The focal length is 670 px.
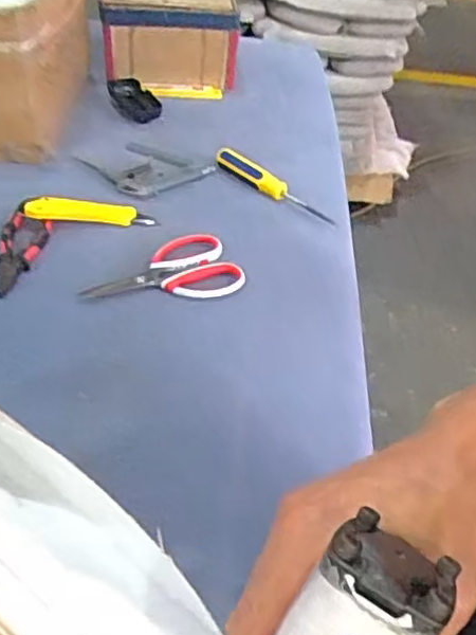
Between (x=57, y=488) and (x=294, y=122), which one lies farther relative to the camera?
(x=294, y=122)

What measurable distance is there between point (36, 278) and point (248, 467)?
33.2cm

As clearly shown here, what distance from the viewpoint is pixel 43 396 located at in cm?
61.2

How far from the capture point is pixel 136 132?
1035 millimetres

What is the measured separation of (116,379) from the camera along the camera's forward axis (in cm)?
64.6

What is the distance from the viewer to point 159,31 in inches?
43.66

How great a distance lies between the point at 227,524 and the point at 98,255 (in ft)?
1.263

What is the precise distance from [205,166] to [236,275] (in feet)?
0.832

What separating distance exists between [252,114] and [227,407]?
60.9cm

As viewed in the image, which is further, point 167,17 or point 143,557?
point 167,17

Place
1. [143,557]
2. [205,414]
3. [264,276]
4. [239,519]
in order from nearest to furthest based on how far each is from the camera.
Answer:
[143,557], [239,519], [205,414], [264,276]

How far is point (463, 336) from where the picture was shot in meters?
1.942

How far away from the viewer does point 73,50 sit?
98.3 centimetres

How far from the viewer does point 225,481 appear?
0.581 metres

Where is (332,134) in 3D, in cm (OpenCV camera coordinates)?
(15.1, -28.8, 110.4)

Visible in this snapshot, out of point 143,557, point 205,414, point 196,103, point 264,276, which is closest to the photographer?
point 143,557

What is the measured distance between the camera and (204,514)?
21.64 inches

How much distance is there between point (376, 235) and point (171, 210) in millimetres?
1436

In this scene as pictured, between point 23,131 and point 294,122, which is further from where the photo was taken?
point 294,122

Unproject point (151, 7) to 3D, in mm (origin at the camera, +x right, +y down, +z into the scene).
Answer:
(-134, -475, 1089)

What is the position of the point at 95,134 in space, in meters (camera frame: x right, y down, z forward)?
(-0.202, -0.256, 0.980)

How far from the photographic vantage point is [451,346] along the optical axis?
6.255ft

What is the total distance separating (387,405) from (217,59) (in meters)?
0.913
